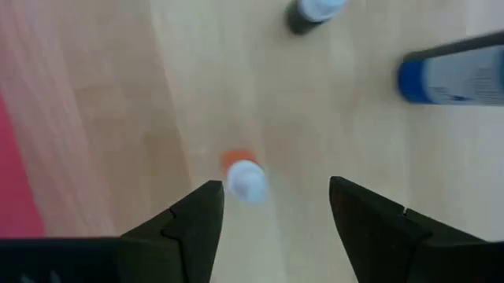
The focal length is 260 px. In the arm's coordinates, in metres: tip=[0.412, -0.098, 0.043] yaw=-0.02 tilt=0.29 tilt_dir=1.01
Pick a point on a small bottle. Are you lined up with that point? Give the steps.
Small bottle: at (247, 181)
Going straight down, the gripper lands at: (269, 178)
Offset right in the picture ≈ -0.011 m
Offset up in the picture ≈ 0.000 m
Picture right, in the arm's axes = (cos(yaw), sin(yaw)) = (cos(-0.02), sin(-0.02)) = (1.000, -0.020)
Picture up, in the arm's axes = (-sin(yaw), cos(yaw)) = (0.020, 1.000)
Move = offset right × picture right + offset up × picture up = -0.011 × (1.000, -0.020) + 0.000 × (0.020, 1.000) = (-0.011, 0.000) m
Goal = tip + move = (0.412, -0.098) + (-0.011, 0.000) = (0.401, -0.098) m
Distance to move = √((-0.011)² + 0.000²) = 0.011 m
Lined up (within 0.02 m)? 0.011 < 0.02, so yes
